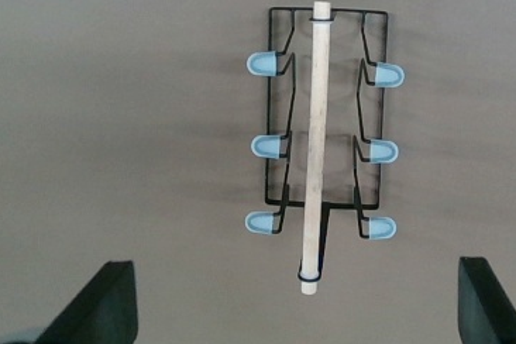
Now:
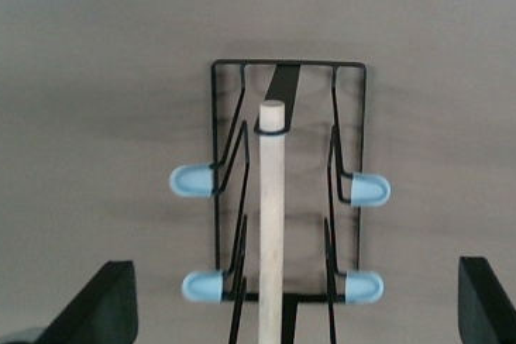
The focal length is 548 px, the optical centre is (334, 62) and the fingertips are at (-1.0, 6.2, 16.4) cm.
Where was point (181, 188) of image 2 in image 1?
[255, 68]
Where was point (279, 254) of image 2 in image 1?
[324, 113]
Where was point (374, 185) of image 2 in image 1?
[393, 72]
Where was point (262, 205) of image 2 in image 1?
[312, 76]
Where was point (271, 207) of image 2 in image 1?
[318, 77]
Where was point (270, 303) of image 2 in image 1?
[316, 150]
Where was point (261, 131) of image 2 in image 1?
[315, 18]
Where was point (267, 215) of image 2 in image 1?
[315, 82]
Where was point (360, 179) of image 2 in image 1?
[382, 67]
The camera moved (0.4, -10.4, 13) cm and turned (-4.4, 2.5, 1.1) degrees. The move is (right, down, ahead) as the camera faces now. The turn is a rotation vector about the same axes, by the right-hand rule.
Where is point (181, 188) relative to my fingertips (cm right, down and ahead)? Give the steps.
Match in image 1: (255, 68)
Lens distortion: small
With the camera's turn undone = (255, 68) rotated by (4.4, -2.5, -1.1) degrees = (230, 28)
Disparity in y = 28 - 188 = -160 px
Pixels from centre = 28 - 62 = -34 px
Depth = (focal length * move down - pixels from centre * move ahead) / disparity = (548 * (-10.4) - (-34) * 13) / (-160) = (-5699.2 - (-442)) / (-160) = -5257.2 / (-160) = 32.9 cm
Right of the camera = (x - centre x) * depth / focal length = (181 - 334) * 32.9 / 548 = -9.2 cm
Down from the camera = (y - centre y) * depth / focal length = (188 - 62) * 32.9 / 548 = 7.6 cm
Offset = (right, down, depth) - fingertips = (-9.2, 7.6, 32.9) - (-1.0, 6.2, 16.4) = (-8.2, 1.4, 16.5) cm
Between the fingers? no
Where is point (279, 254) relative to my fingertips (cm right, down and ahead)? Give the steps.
Match in image 1: (324, 113)
Lens distortion: small
With the camera's turn undone = (324, 113) rotated by (4.4, -2.5, -1.1) degrees = (301, 71)
Disparity in y = 71 - 254 = -183 px
Pixels from centre = 71 - 62 = 9 px
Depth = (focal length * move down - pixels from centre * move ahead) / disparity = (548 * (-10.4) - 9 * 13) / (-183) = (-5699.2 - 117) / (-183) = -5816.2 / (-183) = 31.8 cm
Right of the camera = (x - centre x) * depth / focal length = (279 - 334) * 31.8 / 548 = -3.2 cm
Down from the camera = (y - centre y) * depth / focal length = (254 - 62) * 31.8 / 548 = 11.1 cm
Offset = (right, down, depth) - fingertips = (-3.2, 11.1, 31.8) - (-1.0, 6.2, 16.4) = (-2.2, 4.9, 15.4) cm
Between the fingers? no
